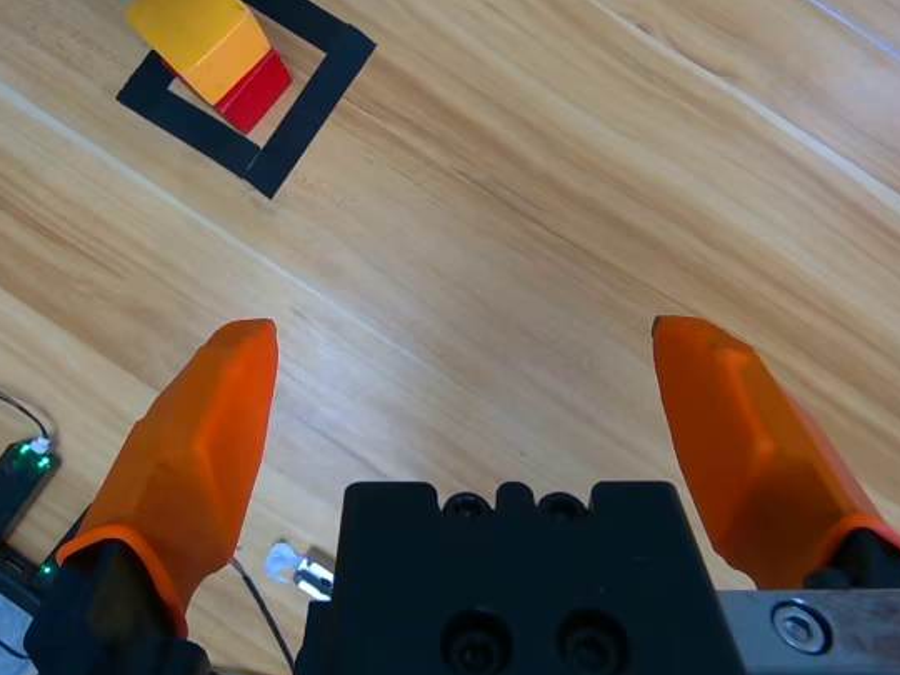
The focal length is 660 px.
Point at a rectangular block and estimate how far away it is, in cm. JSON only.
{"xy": [264, 85], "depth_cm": 33.0}
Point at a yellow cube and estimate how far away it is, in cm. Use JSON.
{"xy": [190, 15], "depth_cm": 27.1}
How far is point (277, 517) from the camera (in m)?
0.346
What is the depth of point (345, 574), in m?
0.074
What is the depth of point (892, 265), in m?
0.354
